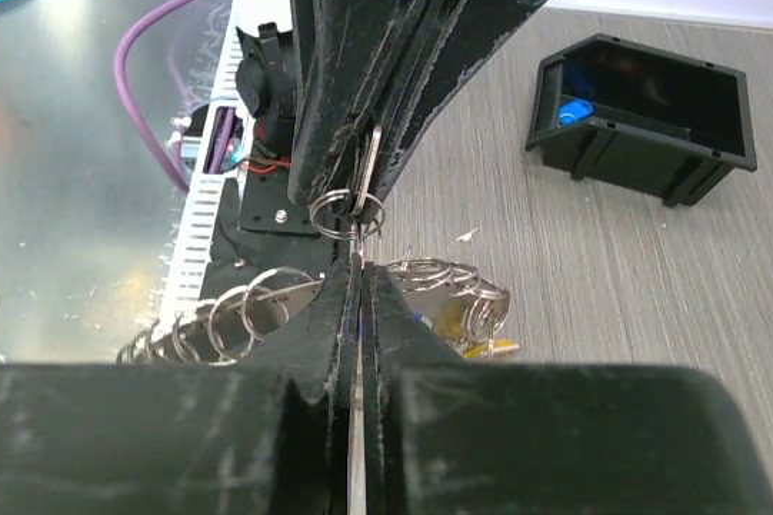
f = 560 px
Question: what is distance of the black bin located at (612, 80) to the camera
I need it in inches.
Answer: about 21.7 in

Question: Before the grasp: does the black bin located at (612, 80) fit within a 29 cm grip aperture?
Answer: yes

